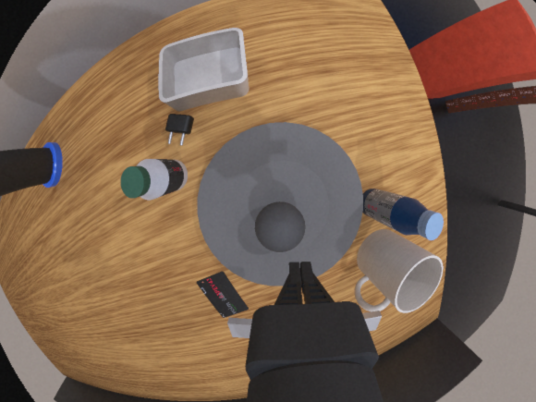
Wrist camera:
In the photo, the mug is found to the right of the gripper.
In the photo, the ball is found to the left of the gripper.
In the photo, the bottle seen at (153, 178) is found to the left of the gripper.
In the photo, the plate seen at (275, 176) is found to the left of the gripper.
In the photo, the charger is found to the left of the gripper.
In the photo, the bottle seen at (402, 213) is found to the right of the gripper.
